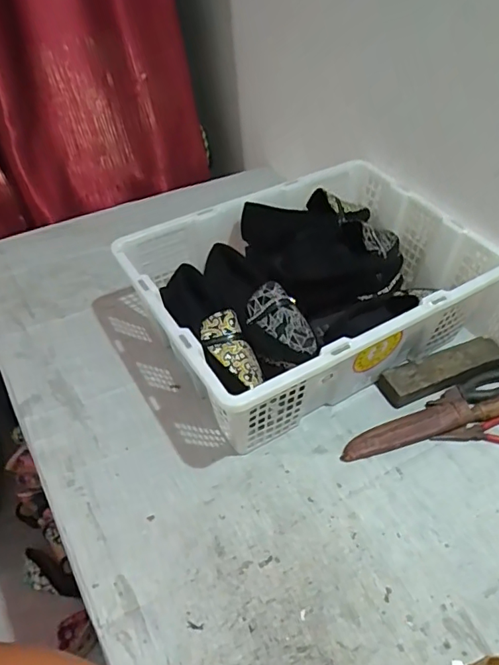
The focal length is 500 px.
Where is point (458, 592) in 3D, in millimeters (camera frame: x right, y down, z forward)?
(239, 298, 550)

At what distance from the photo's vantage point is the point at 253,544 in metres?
0.59

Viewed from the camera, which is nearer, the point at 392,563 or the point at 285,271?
the point at 392,563

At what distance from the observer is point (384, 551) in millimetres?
582

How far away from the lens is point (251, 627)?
0.53 m

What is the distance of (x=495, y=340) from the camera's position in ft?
2.56

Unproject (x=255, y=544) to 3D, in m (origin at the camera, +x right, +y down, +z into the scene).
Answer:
(0.007, 0.255, 0.587)

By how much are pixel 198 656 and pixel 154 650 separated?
0.155ft

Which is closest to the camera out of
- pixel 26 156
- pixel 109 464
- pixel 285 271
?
pixel 109 464

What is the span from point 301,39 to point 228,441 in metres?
0.82

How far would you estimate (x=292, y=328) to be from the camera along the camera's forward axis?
673 millimetres

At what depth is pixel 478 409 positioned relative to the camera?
702mm

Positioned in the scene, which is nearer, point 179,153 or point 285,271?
point 285,271

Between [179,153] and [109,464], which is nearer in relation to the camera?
[109,464]

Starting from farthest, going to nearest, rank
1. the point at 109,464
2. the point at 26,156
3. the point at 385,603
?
the point at 26,156
the point at 109,464
the point at 385,603

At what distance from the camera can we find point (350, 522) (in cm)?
60.9

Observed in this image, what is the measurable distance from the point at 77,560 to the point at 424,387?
513mm

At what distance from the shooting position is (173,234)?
0.78 metres

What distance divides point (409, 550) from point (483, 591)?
3.53 inches

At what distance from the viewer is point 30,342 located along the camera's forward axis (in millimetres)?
809

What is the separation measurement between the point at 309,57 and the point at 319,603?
1018 millimetres

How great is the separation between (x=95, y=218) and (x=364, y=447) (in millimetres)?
716

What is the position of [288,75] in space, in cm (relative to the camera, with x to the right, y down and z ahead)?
(8.5, -54.6, 110.6)
